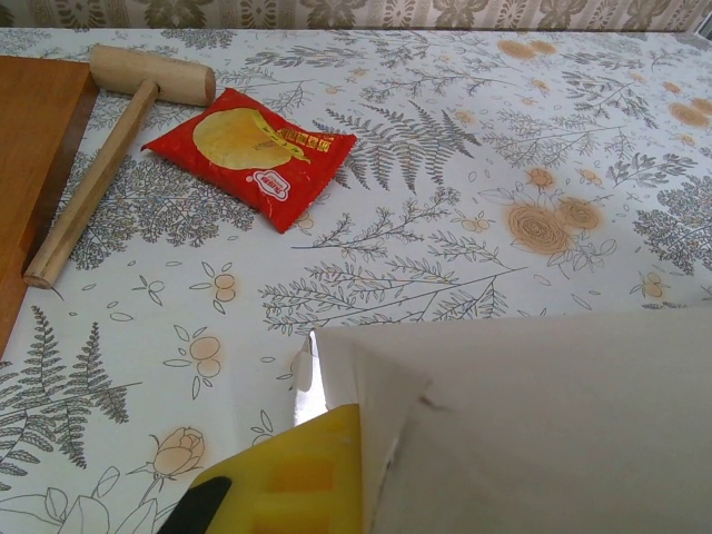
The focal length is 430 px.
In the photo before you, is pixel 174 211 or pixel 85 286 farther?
pixel 174 211

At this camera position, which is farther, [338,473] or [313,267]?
[313,267]

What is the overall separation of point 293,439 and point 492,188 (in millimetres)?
262

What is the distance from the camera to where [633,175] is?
341 millimetres

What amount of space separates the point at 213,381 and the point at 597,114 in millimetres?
400

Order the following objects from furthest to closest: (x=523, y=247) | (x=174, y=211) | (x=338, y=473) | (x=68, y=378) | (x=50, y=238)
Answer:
(x=523, y=247) → (x=174, y=211) → (x=50, y=238) → (x=68, y=378) → (x=338, y=473)

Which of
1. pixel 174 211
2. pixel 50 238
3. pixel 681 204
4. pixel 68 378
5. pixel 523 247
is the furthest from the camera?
pixel 681 204

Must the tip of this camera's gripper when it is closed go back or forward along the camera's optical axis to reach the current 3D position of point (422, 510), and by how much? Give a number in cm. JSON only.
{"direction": "back", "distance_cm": 3.5}

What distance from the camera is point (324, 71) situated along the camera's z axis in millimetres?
357

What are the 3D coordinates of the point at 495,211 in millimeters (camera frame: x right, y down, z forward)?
(89, -37, 285)

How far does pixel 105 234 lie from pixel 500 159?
264 mm

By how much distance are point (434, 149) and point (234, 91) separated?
5.81 inches

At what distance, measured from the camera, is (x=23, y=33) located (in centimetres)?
31.8

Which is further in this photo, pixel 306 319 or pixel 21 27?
pixel 21 27

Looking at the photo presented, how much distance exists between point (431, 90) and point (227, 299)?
261mm

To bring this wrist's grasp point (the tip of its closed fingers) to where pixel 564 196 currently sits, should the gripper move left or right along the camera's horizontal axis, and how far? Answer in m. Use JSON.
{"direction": "right", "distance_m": 0.145}

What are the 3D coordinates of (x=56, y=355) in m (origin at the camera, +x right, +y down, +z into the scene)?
(-0.127, 0.037, 0.180)

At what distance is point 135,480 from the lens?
0.517ft

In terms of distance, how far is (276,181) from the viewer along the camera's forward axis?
0.246m

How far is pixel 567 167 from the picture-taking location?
13.07 inches

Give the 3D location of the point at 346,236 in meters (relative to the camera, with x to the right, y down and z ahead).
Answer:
(-0.008, -0.018, 0.249)

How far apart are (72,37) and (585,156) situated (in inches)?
16.13

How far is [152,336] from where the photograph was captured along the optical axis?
0.192 metres

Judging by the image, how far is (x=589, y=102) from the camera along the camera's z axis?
0.406 m

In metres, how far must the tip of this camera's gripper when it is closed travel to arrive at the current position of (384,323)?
0.124

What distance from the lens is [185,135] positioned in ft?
0.830

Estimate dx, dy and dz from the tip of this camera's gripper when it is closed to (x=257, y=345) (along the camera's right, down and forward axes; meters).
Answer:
(-0.049, 0.001, 0.105)
